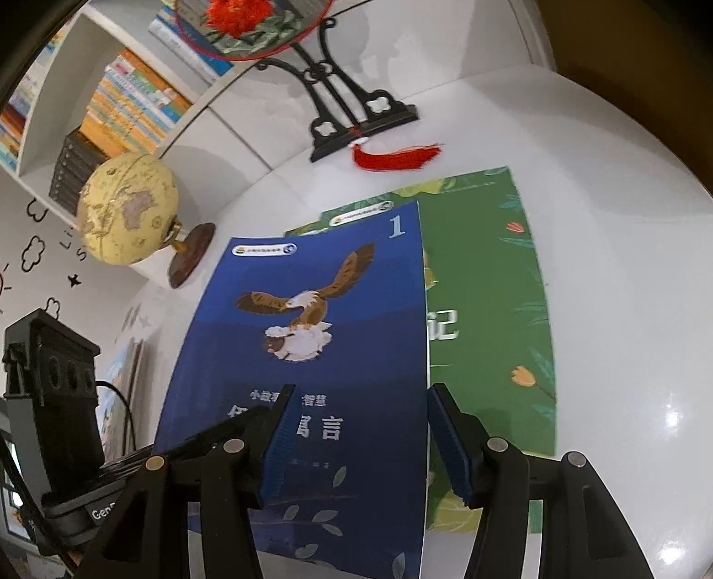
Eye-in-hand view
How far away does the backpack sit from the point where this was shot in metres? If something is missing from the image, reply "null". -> null
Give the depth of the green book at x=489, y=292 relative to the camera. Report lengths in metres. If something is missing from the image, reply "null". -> 0.136 metres
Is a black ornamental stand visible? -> yep
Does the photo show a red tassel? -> yep
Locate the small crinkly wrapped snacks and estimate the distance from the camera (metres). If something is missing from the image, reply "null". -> null
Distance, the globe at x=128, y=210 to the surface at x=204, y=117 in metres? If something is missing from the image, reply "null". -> 0.190 metres
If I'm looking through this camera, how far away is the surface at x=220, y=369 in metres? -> 0.160 metres
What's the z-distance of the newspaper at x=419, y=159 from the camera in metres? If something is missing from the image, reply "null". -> null
